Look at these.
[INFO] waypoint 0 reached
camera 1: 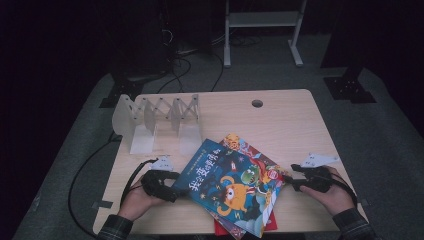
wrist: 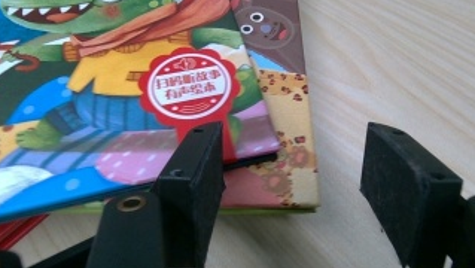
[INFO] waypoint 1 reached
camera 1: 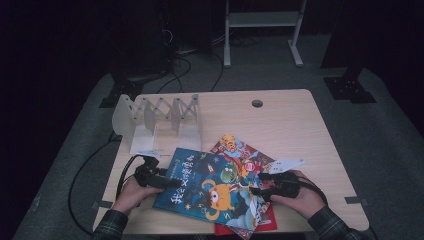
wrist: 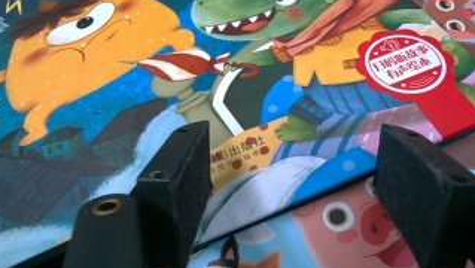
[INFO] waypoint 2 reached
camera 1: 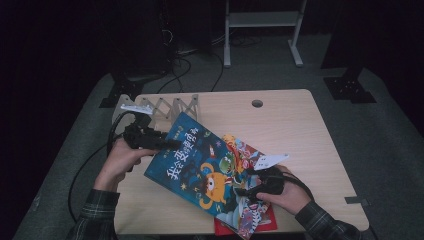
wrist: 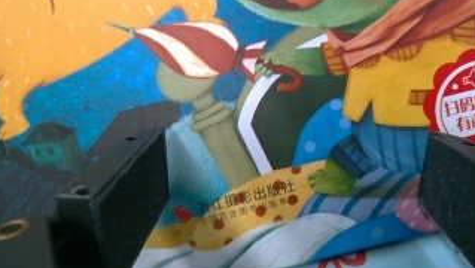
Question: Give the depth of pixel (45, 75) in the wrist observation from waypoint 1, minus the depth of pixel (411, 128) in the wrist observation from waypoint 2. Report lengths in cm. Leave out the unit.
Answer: 3.8

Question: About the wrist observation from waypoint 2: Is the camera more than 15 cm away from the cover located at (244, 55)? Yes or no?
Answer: no

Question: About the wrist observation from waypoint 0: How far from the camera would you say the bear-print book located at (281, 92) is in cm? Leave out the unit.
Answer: 13.3

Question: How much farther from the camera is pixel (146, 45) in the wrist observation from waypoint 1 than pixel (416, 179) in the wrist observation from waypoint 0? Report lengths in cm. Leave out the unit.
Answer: 7.4

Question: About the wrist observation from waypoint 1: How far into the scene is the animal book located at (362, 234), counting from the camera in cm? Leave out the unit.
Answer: 8.3

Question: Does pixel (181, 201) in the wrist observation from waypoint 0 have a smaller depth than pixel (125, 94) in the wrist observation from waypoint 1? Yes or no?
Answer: yes

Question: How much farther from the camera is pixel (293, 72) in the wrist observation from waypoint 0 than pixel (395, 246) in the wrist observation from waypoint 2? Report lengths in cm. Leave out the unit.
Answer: 4.1

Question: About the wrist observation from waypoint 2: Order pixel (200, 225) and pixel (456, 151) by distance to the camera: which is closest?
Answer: pixel (456, 151)

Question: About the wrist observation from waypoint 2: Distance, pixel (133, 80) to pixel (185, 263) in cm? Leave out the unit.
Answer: 6.4

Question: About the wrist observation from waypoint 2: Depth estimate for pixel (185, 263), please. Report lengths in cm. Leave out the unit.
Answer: 11.1

